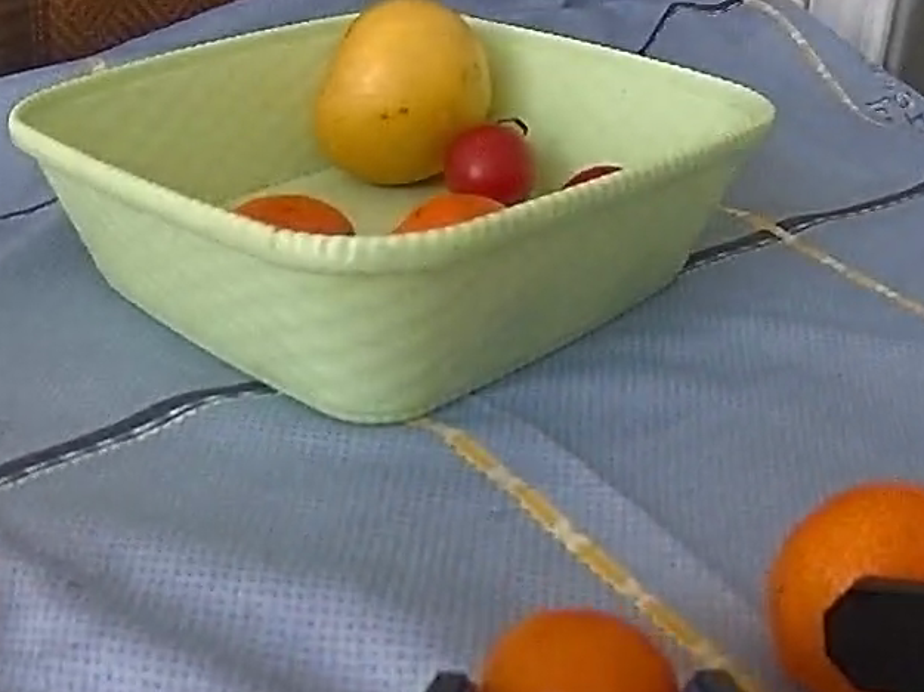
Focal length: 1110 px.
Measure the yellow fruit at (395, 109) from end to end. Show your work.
True span ≈ 6.1 cm
Edge pixels: (357, 178), (451, 10)
Apparent span = √((451 - 357)² + (178 - 10)²) = 193 px
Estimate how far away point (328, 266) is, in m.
0.198
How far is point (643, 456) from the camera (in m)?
0.243
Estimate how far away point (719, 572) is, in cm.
21.5
